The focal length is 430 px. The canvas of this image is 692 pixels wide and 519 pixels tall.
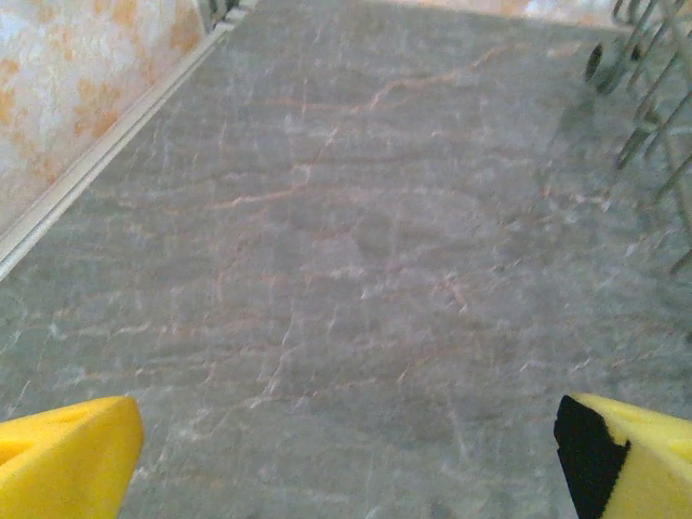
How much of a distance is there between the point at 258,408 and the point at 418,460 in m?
0.07

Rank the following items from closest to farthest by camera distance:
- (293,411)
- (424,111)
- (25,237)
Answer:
(293,411), (25,237), (424,111)

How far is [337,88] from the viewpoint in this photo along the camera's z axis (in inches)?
12.31

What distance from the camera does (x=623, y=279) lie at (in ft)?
0.69

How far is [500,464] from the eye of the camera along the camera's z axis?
163 mm

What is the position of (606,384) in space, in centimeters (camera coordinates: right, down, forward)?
(11.4, 5.3, 18.1)

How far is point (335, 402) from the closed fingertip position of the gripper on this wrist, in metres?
0.09

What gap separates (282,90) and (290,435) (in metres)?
0.24

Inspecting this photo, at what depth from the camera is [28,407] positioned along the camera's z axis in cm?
17.9

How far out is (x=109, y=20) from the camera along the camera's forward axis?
1.113 feet

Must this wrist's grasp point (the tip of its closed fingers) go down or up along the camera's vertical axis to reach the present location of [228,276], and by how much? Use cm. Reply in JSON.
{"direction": "up", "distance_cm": 2.7}

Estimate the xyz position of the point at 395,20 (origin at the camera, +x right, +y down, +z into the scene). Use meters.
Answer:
(0.048, -0.213, 0.374)

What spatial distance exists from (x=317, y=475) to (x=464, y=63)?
12.14 inches

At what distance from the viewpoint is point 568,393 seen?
17.9 centimetres

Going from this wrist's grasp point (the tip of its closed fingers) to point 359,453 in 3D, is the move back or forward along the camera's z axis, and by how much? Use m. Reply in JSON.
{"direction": "forward", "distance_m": 0.073}

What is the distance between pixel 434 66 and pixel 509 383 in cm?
25.1

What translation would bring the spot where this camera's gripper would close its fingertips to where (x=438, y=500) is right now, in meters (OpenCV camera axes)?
(0.035, 0.054, 0.063)

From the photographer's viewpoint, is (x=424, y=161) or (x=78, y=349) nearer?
(x=78, y=349)

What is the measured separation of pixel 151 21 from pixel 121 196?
22.5 cm

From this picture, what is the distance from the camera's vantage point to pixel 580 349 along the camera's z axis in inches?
7.47

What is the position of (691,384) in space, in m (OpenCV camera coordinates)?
(0.150, 0.053, 0.180)

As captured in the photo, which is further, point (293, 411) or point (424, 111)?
point (424, 111)

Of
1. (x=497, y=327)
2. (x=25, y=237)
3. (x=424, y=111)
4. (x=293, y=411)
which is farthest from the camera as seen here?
(x=424, y=111)

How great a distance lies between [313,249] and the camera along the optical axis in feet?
0.74

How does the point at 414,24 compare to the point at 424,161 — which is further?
the point at 414,24

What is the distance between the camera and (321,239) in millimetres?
229

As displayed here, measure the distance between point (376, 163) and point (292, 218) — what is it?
0.07 metres
